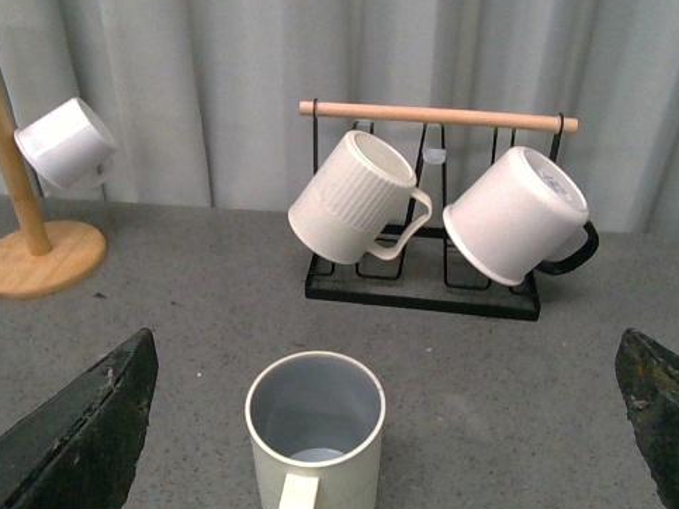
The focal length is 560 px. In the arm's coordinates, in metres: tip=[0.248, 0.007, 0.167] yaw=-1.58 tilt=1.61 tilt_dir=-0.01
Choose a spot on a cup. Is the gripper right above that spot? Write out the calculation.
Cup: at (317, 450)
Going straight down, the gripper lands: below the picture
Error right in the picture ≈ -0.025 m
Error up in the picture ≈ 0.201 m
Picture right, in the arm's axes = (cos(yaw), sin(yaw)) = (cos(-1.58), sin(-1.58)) = (-0.009, -1.000)
Picture up, in the arm's axes = (-sin(yaw), cos(yaw)) = (1.000, -0.009)
Move = error right * picture right + error up * picture up = -0.025 * (-0.009, -1.000) + 0.201 * (1.000, -0.009) = (0.201, 0.023) m
Goal = tip + move = (0.248, 0.007) + (0.201, 0.023) = (0.449, 0.030) m
Distance to move = sqrt(0.201^2 + 0.023^2) = 0.202 m
Lined up (within 0.02 m)? 0.202 >= 0.02, so no
